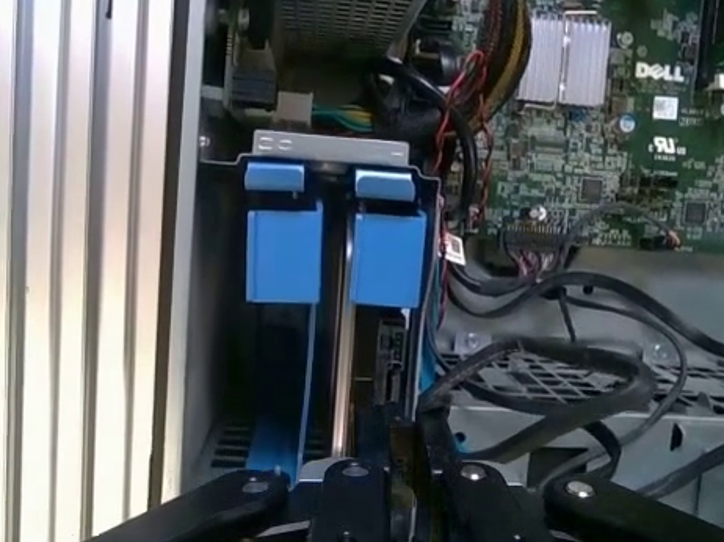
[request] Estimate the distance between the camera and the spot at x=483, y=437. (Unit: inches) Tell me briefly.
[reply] Looks like 9.7 inches.
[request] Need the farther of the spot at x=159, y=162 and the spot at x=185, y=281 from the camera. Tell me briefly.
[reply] The spot at x=159, y=162, it's more distant.
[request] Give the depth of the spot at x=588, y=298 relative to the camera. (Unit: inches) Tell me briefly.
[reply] It's about 13.5 inches away.
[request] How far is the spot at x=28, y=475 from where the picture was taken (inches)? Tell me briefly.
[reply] The camera is 12.6 inches from the spot at x=28, y=475.
